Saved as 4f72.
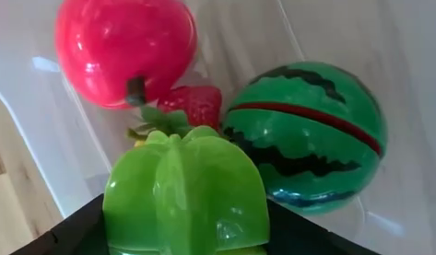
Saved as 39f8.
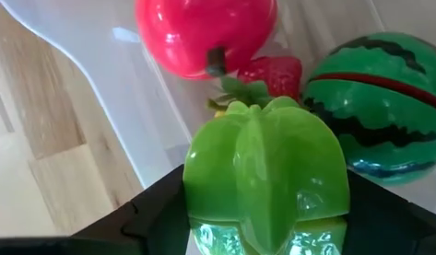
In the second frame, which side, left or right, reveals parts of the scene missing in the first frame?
left

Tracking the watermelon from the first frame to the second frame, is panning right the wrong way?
no

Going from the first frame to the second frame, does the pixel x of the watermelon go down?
no

